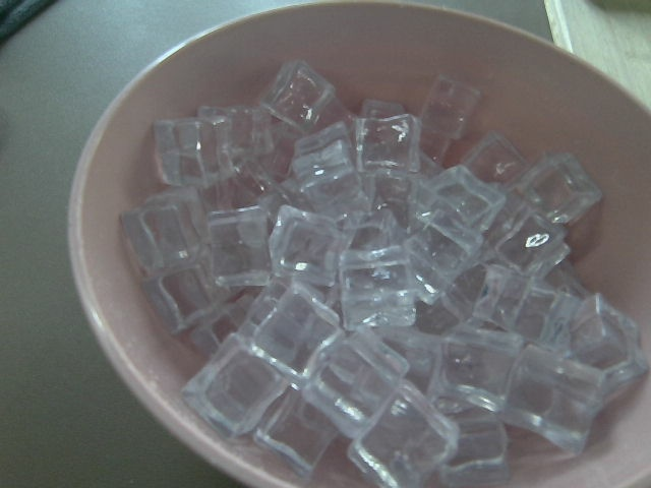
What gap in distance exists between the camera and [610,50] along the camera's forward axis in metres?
0.346

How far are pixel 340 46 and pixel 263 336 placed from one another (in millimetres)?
133

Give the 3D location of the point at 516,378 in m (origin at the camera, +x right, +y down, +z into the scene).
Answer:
(0.061, 0.043, 0.153)

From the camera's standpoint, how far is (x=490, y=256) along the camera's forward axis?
0.191 metres

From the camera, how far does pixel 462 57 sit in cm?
20.6

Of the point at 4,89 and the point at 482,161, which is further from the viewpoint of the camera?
the point at 4,89

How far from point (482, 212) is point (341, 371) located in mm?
87

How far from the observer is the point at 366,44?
209 millimetres

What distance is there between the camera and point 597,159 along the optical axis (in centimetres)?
19.3

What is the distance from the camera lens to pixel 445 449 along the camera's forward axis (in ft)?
0.444

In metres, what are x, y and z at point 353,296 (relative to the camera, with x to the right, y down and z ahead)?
(0.009, 0.017, 0.163)

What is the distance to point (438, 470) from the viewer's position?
0.139 meters

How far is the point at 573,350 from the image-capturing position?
6.33 inches

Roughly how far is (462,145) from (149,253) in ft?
0.486

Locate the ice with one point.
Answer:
(377, 284)

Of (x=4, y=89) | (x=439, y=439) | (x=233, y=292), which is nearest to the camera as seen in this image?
(x=439, y=439)

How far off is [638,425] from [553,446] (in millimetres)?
24

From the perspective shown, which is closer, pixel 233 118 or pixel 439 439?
pixel 439 439
